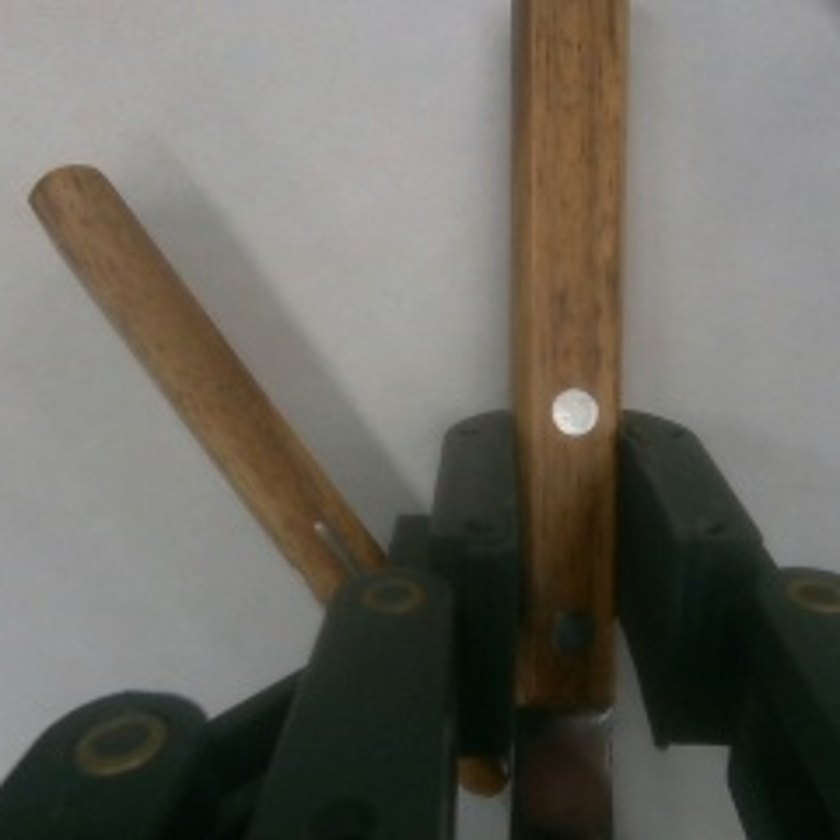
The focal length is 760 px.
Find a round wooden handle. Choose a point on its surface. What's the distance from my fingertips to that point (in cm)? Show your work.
Where the fingertips would meet: pixel (556, 464), depth: about 11.2 cm
Round wooden handle: pixel (190, 390), depth: about 9.9 cm
Ahead = object depth - fingertip depth = 9.9 - 11.2 = -1.3 cm
Right of the fingertips: about -4.9 cm
Down from the fingertips: about -1.0 cm
Distance = sqrt(ahead^2 + right^2 + down^2) = sqrt((-1.3)^2 + (-4.9)^2 + (-1.0)^2) = 5.2 cm
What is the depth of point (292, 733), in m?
0.051
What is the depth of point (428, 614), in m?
0.065
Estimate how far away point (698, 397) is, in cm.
11.3
